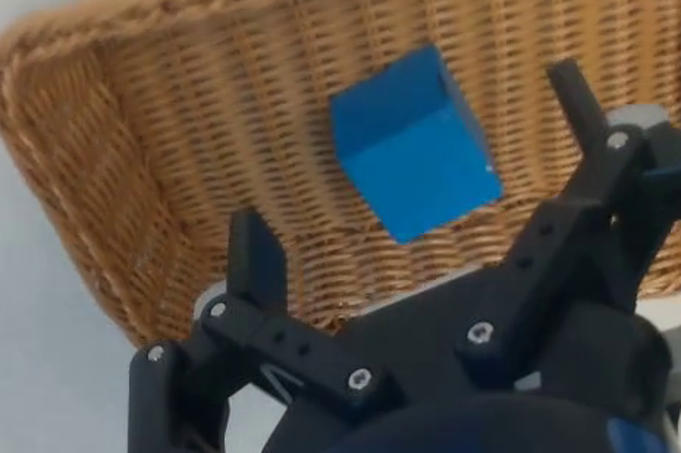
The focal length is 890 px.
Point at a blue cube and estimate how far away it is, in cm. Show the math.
Position in the image: (414, 141)
Opposite edges: (372, 76), (452, 221)
Span in pixels = √((452 − 372)² + (221 − 76)²) = 166 px
Actual span ≈ 6.9 cm
Distance from the camera = focal length × actual span ÷ span in pixels = 890 × 6.9 ÷ 166 = 37.0 cm
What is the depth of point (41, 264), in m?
0.466
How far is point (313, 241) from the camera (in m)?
0.440
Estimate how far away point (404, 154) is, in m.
0.348
